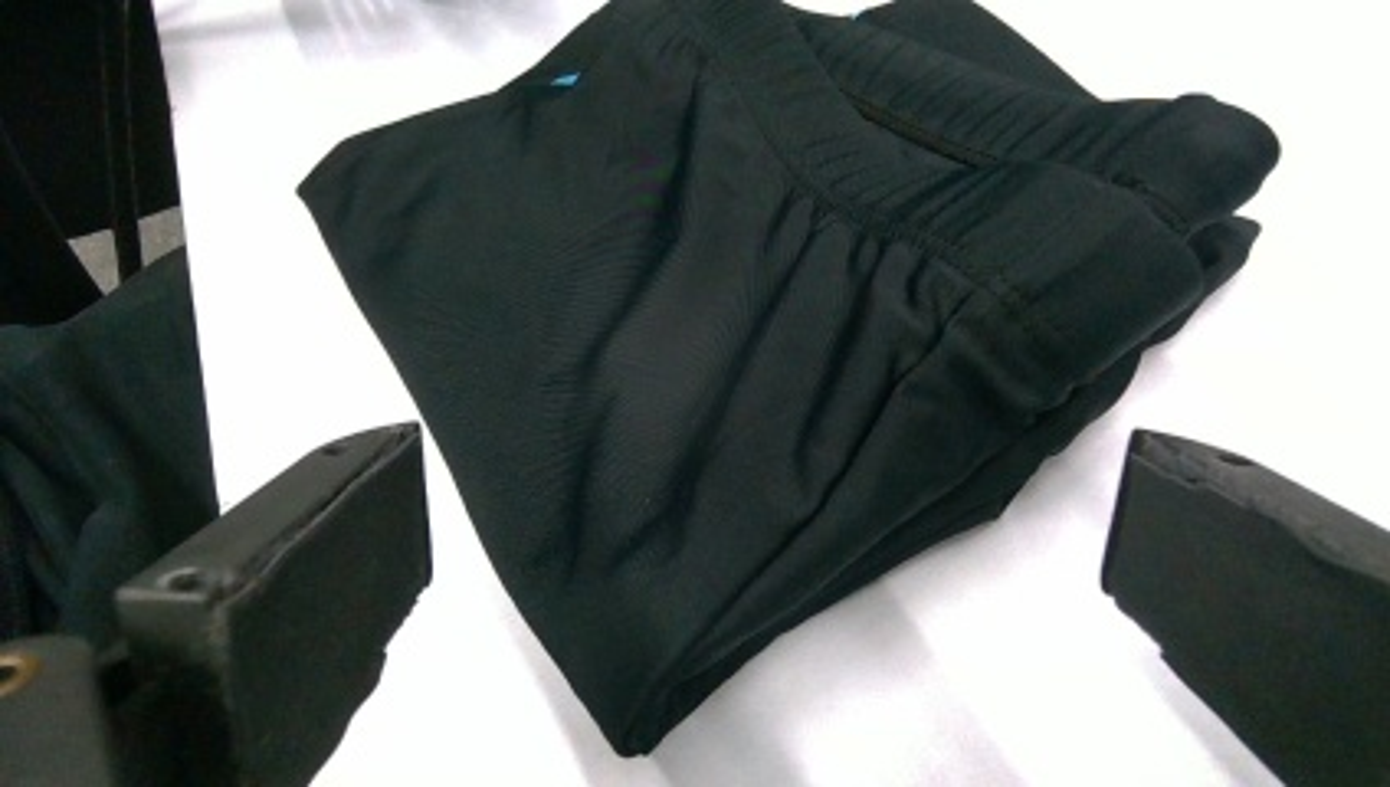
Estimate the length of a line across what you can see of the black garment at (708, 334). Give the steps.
Physical size: about 15.9 cm
Endpoints: (452, 468), (1130, 116)
Size in the image = sqrt((1130 - 452)^2 + (468 - 116)^2) = 764 px
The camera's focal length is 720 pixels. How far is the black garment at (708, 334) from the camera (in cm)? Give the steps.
Depth = focal length * physical size / size in the image = 720 * 15.9 / 764 = 15.0 cm
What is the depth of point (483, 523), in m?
0.138
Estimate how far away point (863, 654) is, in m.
0.131
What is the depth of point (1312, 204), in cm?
18.0
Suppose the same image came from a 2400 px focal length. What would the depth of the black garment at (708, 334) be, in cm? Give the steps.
Depth = focal length * physical size / size in the image = 2400 * 15.9 / 764 = 49.9 cm
